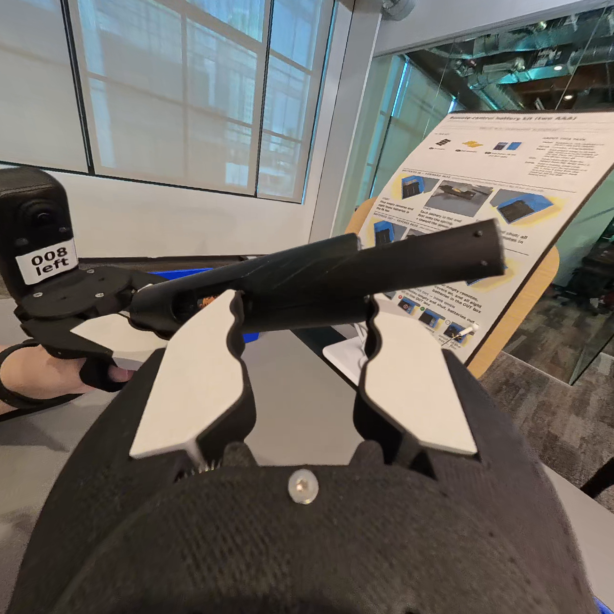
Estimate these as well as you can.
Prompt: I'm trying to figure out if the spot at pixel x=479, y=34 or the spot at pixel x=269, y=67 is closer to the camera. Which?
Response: The spot at pixel x=479, y=34

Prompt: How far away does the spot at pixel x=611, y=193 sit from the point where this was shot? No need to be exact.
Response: Around 407cm

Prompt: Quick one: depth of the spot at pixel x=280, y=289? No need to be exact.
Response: Around 13cm

